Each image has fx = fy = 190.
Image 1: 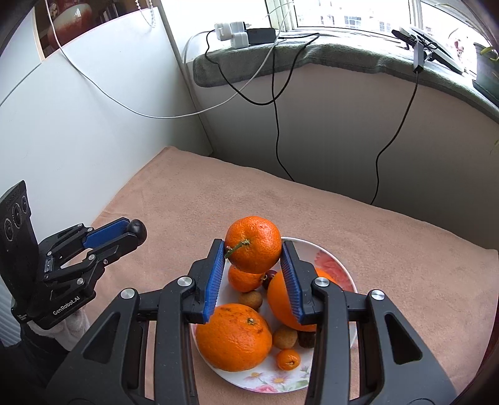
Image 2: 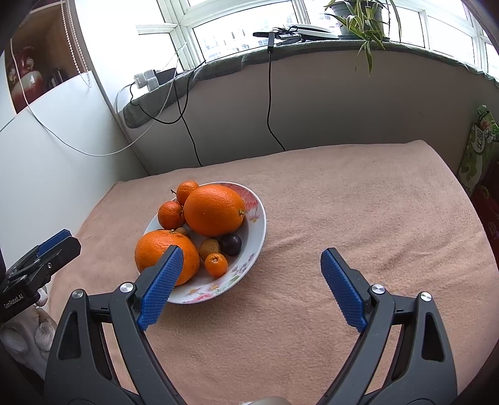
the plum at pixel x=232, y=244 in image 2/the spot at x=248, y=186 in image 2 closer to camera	plum at pixel x=232, y=244 in image 2
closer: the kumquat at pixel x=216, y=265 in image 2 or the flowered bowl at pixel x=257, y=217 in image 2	kumquat
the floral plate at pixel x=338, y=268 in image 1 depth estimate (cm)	16.8
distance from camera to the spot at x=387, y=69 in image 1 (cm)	18.4
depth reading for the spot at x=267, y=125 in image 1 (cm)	40.2
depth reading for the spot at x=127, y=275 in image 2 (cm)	23.3
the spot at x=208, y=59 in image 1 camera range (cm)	34.6
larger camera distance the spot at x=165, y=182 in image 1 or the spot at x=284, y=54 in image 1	spot at x=165, y=182 in image 1
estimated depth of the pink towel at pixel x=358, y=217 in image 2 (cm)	20.3
